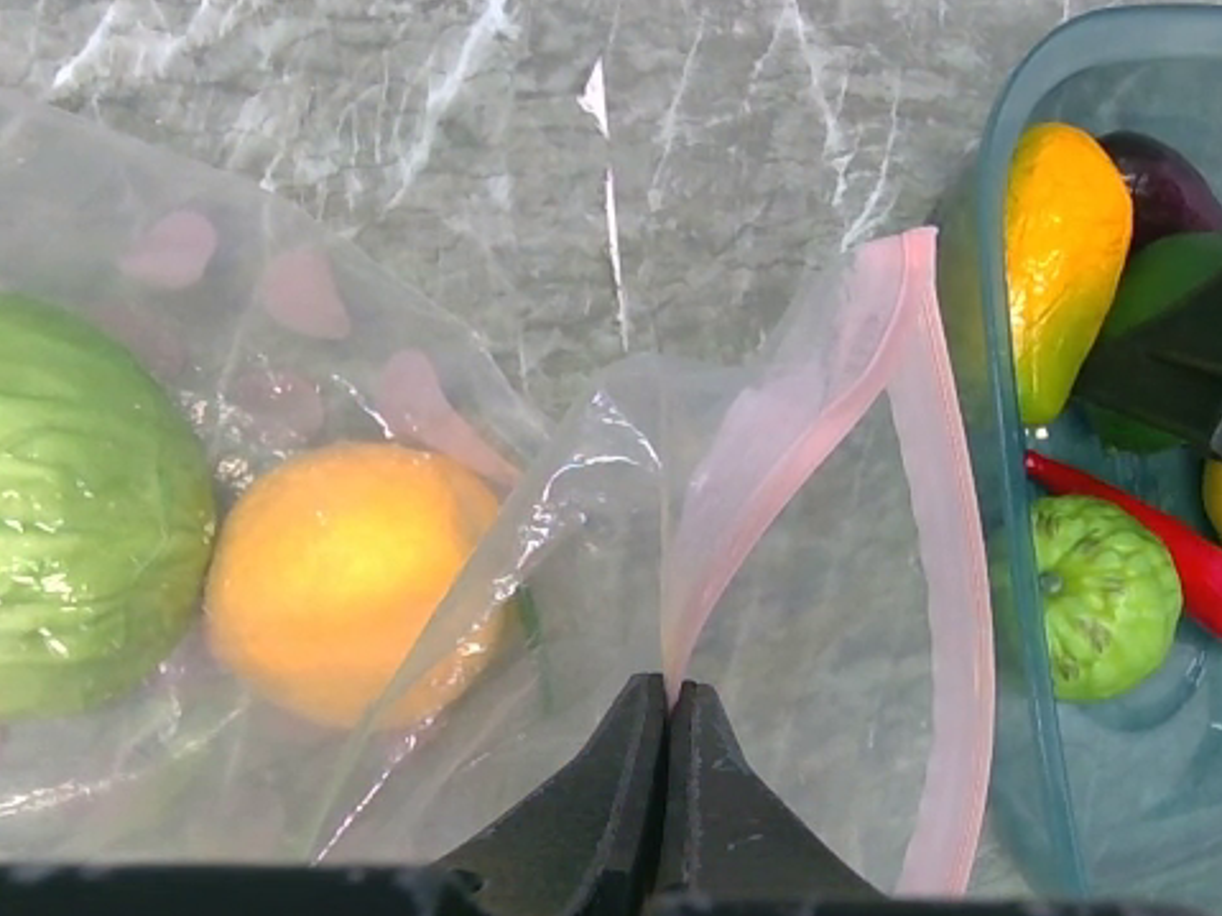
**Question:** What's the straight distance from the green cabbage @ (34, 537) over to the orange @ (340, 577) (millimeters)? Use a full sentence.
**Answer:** Between the green cabbage and the orange, the distance is 64 millimetres.

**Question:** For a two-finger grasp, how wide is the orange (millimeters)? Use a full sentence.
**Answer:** The width of the orange is 53 millimetres.

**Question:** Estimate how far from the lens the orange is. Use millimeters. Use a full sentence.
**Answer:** Seen from the camera, the orange lies at a depth of 243 millimetres.

